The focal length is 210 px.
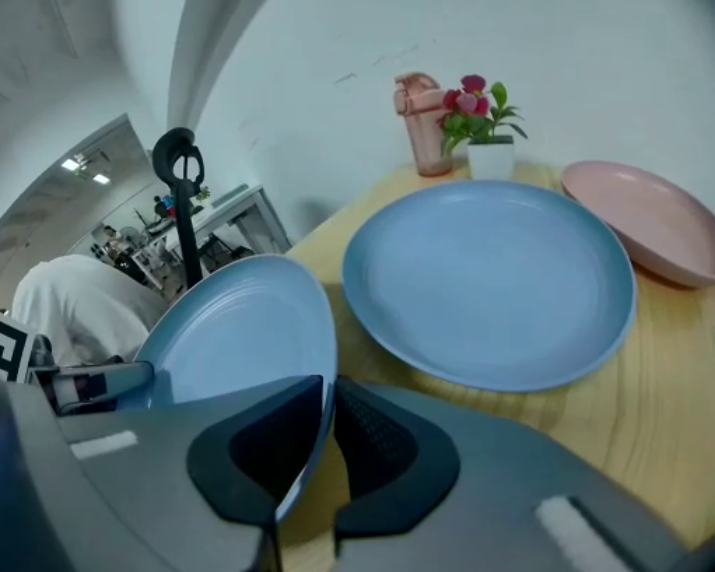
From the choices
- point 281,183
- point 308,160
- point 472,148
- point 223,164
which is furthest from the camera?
point 223,164

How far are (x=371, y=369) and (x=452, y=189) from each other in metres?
0.233

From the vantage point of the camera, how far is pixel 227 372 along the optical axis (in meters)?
0.154

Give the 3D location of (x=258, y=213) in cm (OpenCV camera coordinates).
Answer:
(-58.1, -42.9, 110.6)

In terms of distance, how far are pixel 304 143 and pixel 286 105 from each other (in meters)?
0.144

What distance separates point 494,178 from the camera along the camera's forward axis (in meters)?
0.260

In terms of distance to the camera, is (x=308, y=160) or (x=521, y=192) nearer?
(x=521, y=192)

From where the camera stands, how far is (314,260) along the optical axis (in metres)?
0.275

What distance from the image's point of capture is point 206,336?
0.178m

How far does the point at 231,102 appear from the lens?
644 millimetres

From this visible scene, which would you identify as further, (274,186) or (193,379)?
(274,186)

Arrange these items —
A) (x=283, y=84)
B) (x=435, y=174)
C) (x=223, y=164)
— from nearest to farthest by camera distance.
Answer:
(x=435, y=174) → (x=283, y=84) → (x=223, y=164)

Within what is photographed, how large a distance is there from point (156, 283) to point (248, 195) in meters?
3.181

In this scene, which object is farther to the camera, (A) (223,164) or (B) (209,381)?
(A) (223,164)

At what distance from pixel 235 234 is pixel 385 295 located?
2315 millimetres

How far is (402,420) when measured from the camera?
7.1 cm

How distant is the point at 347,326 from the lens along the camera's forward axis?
0.184 metres

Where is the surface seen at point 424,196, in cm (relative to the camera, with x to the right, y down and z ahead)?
(8.7, -11.1, 24.9)

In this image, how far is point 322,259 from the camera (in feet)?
0.889

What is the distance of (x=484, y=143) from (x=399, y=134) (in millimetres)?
259

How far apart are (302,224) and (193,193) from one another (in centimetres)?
60.2

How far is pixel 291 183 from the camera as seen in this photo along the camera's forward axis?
2.726 feet

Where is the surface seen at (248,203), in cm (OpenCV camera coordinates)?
(-59.1, -45.1, 100.0)
